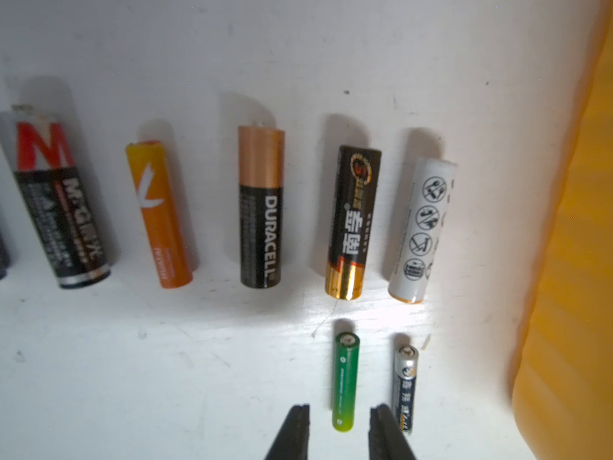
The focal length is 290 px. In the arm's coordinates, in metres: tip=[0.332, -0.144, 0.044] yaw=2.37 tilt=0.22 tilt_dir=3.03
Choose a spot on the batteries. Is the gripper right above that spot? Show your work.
Batteries: pixel (261, 210)
Going straight down, the gripper lands at: (332, 364)
Gap right in the picture ≈ -0.021 m
Gap up in the picture ≈ 0.062 m
Picture right, in the arm's axes = (cos(yaw), sin(yaw)) = (cos(2.37), sin(2.37)) = (-0.717, 0.697)
Picture up, in the arm's axes = (-sin(yaw), cos(yaw)) = (-0.697, -0.717)
Move = gap right × picture right + gap up × picture up = -0.021 × (-0.717, 0.697) + 0.062 × (-0.697, -0.717) = (-0.028, -0.059) m
Target = tip + move = (0.332, -0.144) + (-0.028, -0.059) = (0.304, -0.203) m
Distance to move = √((-0.028)² + (-0.059)²) = 0.065 m
Lined up (within 0.02 m)? 0.065 ≥ 0.02, so no
